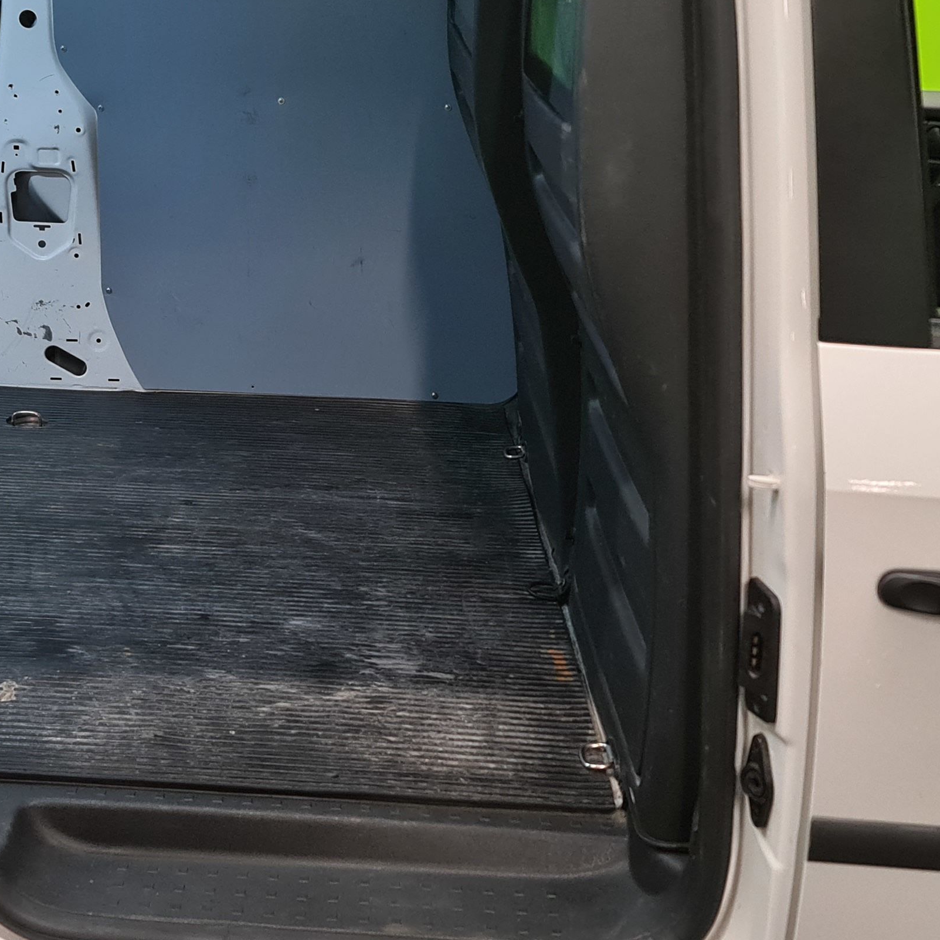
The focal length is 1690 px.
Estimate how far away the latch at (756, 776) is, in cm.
136.5
